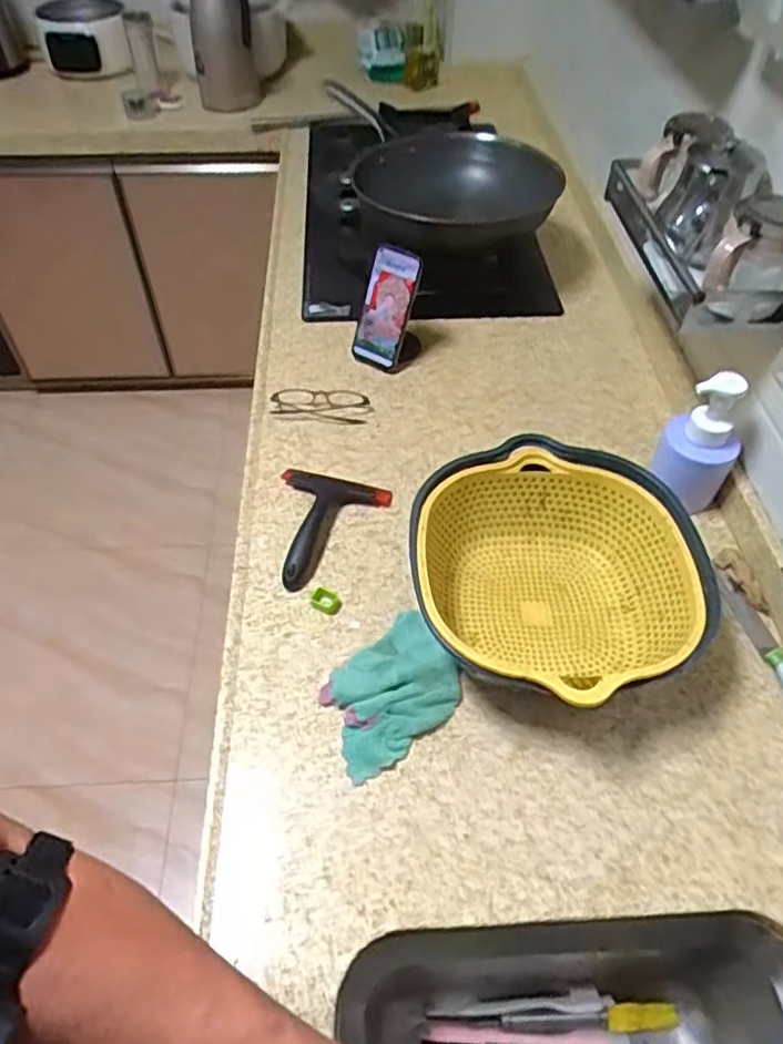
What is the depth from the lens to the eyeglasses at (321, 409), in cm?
92.4
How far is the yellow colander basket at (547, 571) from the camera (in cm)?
69.3
